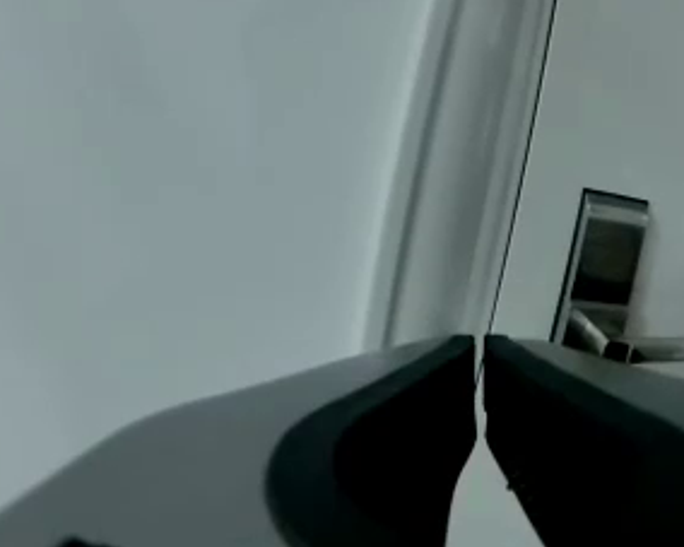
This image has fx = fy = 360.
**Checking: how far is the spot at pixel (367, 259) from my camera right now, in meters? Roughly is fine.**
It's about 0.32 m away.

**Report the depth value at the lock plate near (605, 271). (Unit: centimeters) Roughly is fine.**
Depth: 28 cm.

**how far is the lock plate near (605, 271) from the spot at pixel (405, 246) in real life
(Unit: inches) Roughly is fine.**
Best guess: 7 in.

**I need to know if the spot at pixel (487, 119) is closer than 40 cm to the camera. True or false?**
true

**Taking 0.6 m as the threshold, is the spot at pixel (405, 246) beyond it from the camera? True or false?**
false

